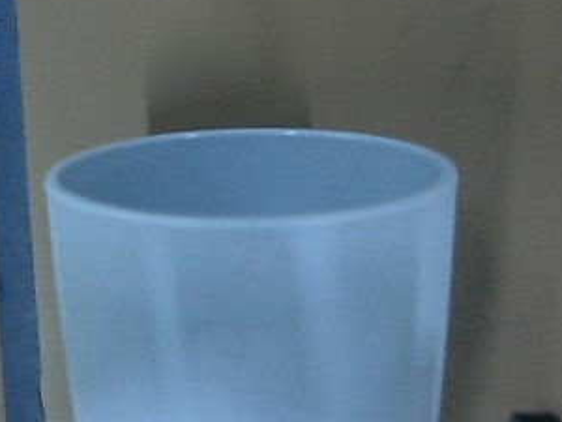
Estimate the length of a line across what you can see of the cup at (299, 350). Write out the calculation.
True size ≈ 8.2 cm
Opposite edges: (66, 350), (443, 350)
Size in pixels = 443 - 66 = 377 px
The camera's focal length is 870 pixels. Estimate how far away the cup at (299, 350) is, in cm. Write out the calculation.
Distance = focal length * true size / size in pixels = 870 * 8.2 / 377 = 18.9 cm
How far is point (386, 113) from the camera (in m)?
0.183
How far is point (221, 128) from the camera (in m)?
0.186
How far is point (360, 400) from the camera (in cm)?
18.2
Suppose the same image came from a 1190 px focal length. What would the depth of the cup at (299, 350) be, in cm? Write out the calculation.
Distance = focal length * true size / size in pixels = 1190 * 8.2 / 377 = 25.9 cm
